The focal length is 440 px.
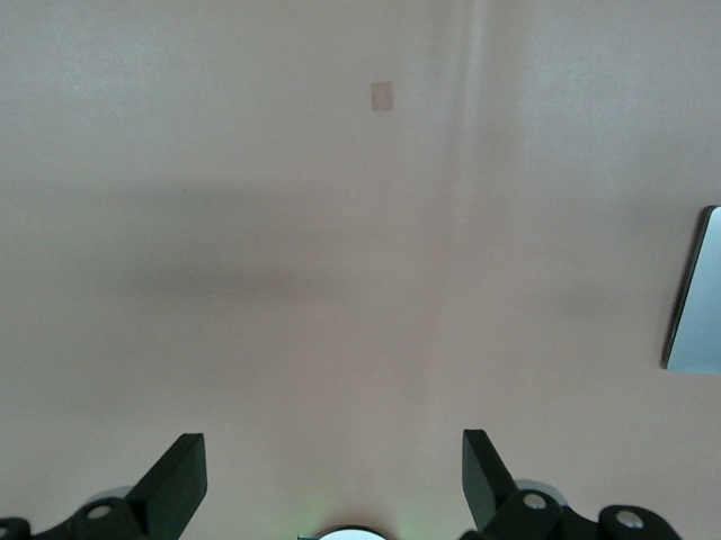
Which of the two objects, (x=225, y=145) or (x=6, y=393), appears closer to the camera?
(x=225, y=145)

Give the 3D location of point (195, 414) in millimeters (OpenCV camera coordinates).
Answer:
(-234, 195, 604)

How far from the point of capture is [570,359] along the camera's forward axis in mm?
555

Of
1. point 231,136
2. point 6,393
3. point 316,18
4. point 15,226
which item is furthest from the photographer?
point 6,393

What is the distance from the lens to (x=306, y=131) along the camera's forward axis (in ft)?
1.577

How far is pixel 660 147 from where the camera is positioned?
47.1 centimetres

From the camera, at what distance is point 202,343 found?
0.569 m

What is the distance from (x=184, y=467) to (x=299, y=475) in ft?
1.812

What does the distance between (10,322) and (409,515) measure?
615mm

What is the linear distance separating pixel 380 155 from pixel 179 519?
1.376 feet

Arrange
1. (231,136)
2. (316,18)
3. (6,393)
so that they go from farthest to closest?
(6,393)
(231,136)
(316,18)

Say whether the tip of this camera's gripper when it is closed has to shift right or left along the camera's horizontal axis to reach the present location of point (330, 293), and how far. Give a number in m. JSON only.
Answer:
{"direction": "left", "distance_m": 0.031}

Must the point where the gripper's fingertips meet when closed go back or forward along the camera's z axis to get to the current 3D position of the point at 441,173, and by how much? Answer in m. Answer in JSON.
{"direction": "forward", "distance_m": 0.325}

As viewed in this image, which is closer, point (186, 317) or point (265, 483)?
point (186, 317)

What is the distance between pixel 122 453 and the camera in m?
0.632

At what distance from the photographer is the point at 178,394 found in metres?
0.595

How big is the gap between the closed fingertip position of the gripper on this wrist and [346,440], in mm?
474

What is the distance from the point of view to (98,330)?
56.9 centimetres

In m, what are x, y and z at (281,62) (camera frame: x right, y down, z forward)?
(-0.088, -0.225, 0.460)

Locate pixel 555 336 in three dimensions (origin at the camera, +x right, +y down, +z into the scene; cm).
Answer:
(24.1, 7.8, 54.6)

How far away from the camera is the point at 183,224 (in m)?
0.520

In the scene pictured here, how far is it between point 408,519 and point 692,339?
0.459m

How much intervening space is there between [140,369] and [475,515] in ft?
1.862

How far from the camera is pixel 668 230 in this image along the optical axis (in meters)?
0.499

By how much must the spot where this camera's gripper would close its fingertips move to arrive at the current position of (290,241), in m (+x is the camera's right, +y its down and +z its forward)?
(-0.078, -0.102, 0.357)

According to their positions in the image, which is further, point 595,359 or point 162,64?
point 595,359

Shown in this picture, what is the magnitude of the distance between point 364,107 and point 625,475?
0.607 metres
